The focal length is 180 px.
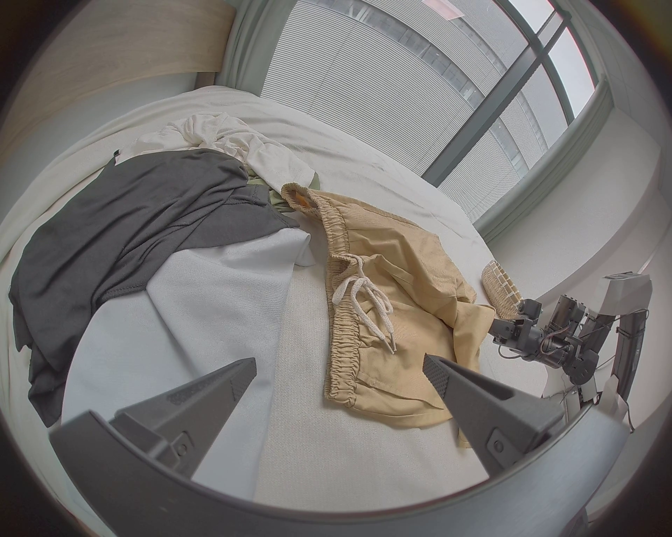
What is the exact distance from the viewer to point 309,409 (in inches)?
5.35

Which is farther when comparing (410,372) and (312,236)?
(312,236)

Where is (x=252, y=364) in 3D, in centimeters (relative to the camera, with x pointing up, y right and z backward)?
(-5.3, -4.6, -8.8)

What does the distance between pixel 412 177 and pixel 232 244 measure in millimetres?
1099

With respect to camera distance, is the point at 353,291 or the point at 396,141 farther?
the point at 396,141

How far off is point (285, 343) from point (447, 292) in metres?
0.25

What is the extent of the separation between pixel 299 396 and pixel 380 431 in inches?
3.81

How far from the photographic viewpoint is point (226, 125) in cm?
22.4

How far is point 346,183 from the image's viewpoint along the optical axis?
42.3cm

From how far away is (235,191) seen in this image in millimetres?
193

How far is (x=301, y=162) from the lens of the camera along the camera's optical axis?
0.33 m

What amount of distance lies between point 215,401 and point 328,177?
17.22 inches

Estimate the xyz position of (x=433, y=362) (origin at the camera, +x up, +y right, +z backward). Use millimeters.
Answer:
(-50, 52, -83)

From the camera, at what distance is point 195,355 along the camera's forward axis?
10.4 cm

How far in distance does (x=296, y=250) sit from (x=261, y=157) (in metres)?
0.19

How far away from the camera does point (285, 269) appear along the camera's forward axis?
0.20 m

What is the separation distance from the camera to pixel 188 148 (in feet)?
0.62

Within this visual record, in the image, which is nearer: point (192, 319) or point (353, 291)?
point (192, 319)

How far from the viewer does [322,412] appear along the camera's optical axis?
13.9 cm

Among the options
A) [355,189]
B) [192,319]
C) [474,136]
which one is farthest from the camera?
[474,136]

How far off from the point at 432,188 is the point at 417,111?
549mm

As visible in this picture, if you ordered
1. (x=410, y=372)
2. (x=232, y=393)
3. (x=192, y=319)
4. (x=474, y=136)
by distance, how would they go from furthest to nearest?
(x=474, y=136) → (x=410, y=372) → (x=192, y=319) → (x=232, y=393)

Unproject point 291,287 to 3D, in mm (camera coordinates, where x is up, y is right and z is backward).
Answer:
(-22, -51, -203)
